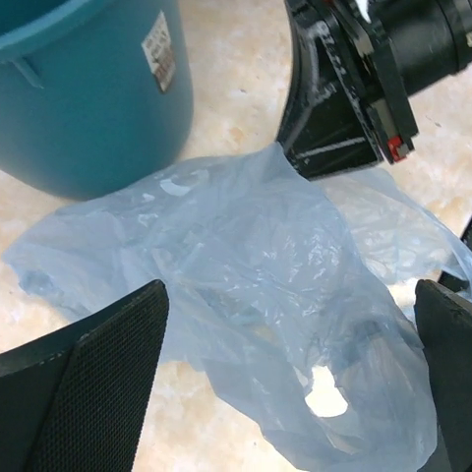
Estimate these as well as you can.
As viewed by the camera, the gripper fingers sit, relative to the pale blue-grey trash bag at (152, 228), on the right.
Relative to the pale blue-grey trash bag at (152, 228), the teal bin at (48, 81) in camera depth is closer.
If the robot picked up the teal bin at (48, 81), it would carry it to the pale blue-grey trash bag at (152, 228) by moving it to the right in the frame.
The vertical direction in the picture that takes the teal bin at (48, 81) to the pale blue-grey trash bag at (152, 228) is down.
